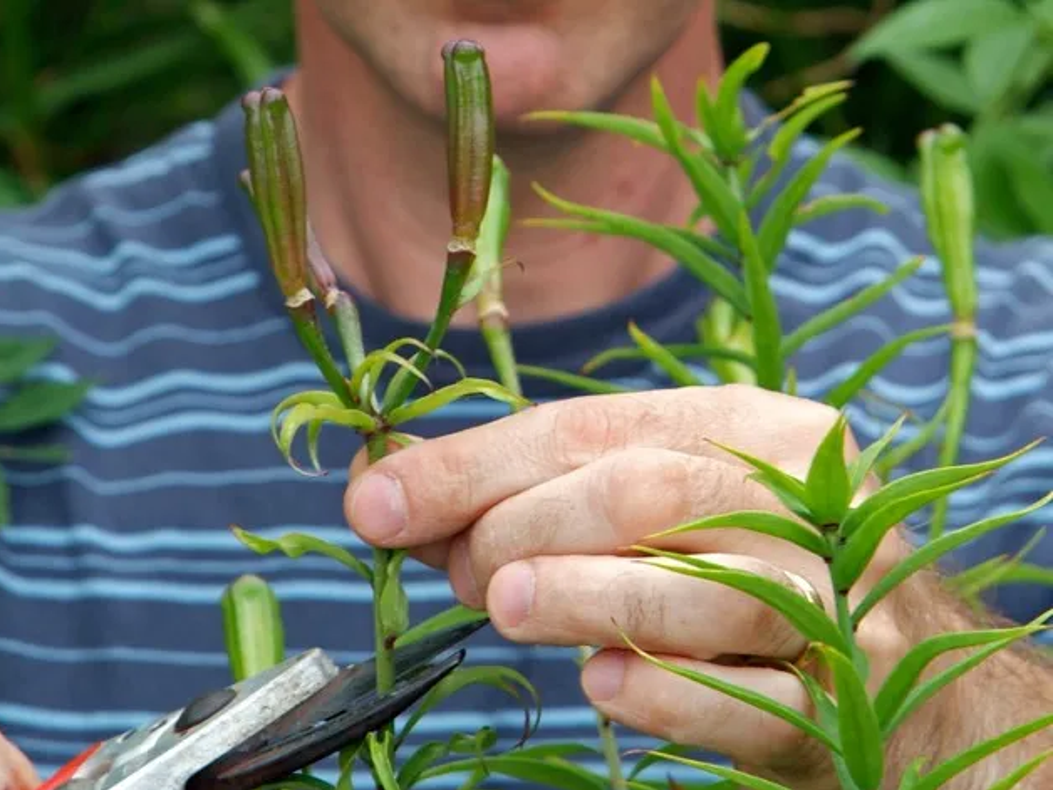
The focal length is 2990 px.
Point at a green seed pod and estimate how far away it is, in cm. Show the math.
Pixel: (279, 188)
Endpoints: (264, 89), (297, 306)
Size in the image = sqrt((297 - 264)**2 + (306 - 89)**2) = 219 px
True size ~ 4.0 cm
Depth = focal length * true size / size in the image = 2990 * 4.0 / 219 = 54.6 cm
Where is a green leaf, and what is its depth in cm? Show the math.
Pixel: (743, 696)
Endpoints: (624, 639), (837, 745)
Size in the image = sqrt((837 - 624)**2 + (745 - 639)**2) = 238 px
True size ~ 4.2 cm
Depth = focal length * true size / size in the image = 2990 * 4.2 / 238 = 52.8 cm
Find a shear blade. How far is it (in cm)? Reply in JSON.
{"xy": [327, 723], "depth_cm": 58.6}
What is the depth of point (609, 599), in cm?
61.4
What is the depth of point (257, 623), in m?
0.626
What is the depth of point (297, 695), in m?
0.618
